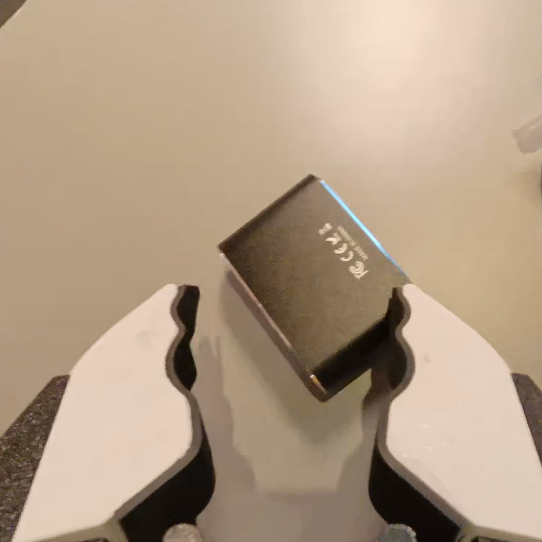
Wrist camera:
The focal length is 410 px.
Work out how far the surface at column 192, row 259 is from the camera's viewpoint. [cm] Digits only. 19.6
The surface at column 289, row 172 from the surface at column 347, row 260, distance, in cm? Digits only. 6.3
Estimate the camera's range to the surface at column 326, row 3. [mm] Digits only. 222
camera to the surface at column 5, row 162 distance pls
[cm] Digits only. 23.9
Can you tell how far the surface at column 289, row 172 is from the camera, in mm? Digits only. 198
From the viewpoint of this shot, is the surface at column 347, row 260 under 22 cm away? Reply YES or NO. YES.
